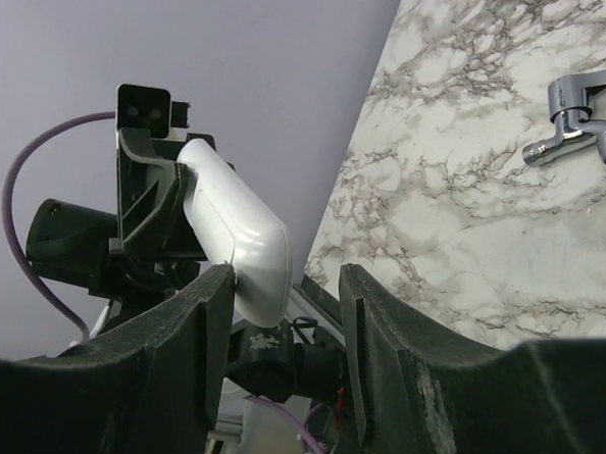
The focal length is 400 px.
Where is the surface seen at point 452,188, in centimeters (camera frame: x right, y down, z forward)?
(16.1, -4.2, 43.0)

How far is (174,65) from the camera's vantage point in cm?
66.5

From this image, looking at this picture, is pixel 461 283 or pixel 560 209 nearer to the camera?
pixel 560 209

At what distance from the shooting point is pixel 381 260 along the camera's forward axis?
51.5cm

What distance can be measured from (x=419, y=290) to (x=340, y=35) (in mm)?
535

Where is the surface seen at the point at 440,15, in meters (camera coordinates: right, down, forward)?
(0.200, -0.308, 0.576)

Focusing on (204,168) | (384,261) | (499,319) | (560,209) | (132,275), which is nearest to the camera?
(204,168)

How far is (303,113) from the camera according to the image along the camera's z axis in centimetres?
74.3

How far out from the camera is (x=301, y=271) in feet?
2.564

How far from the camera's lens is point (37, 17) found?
592 mm

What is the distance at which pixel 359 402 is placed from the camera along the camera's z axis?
0.108 m

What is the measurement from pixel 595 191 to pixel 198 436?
31.0cm

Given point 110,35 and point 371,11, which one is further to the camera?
point 371,11

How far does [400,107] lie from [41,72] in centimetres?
55.0

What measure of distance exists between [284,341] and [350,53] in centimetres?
55.9

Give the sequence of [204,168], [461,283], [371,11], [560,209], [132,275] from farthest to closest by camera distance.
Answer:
[371,11], [461,283], [132,275], [560,209], [204,168]

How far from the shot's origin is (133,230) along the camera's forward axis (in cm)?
25.6

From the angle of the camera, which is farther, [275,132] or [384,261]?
[275,132]

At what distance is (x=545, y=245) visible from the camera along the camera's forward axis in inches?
12.10

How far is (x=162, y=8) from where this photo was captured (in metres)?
0.647

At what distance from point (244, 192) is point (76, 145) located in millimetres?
576

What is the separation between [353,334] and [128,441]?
0.069 m

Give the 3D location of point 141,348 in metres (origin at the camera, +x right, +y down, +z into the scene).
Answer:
(-0.030, 0.022, 0.074)
